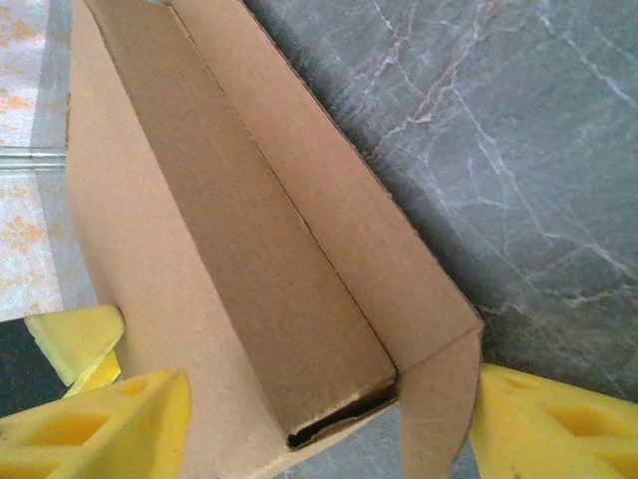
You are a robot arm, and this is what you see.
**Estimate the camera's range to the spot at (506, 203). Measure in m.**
roughly 0.087 metres

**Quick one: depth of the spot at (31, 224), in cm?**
roughly 61.6 centimetres

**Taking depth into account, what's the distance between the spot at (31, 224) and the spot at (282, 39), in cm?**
roughly 66.2 centimetres

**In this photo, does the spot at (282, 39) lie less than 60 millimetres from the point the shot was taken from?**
no

